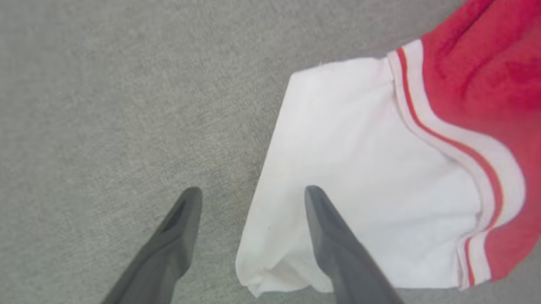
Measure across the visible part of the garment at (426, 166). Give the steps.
Real span: about 13.5 cm
Edges: (422, 37), (430, 287)
Span in the image = sqrt((430 - 422)^2 + (287 - 37)^2) = 250 px
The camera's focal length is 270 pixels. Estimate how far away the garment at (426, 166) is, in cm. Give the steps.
Distance = focal length * real span / span in the image = 270 * 13.5 / 250 = 14.6 cm
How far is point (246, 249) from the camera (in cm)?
14.3
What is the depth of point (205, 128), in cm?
15.6
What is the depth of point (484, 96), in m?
0.136
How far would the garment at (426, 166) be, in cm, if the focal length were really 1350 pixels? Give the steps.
Distance = focal length * real span / span in the image = 1350 * 13.5 / 250 = 72.9 cm
